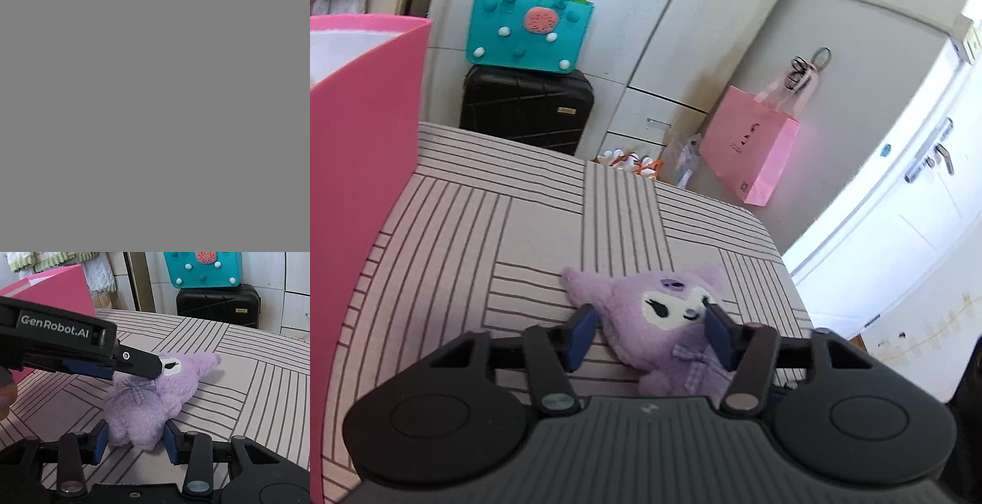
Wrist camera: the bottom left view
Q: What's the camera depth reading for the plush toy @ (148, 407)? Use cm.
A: 14.7
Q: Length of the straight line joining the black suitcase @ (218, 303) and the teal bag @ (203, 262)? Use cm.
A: 17.0
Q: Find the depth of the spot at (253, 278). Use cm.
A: 85.5
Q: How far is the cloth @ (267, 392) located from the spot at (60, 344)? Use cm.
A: 18.2
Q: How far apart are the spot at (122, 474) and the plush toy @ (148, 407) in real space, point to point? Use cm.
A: 5.4
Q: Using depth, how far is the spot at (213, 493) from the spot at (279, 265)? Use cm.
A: 104.0
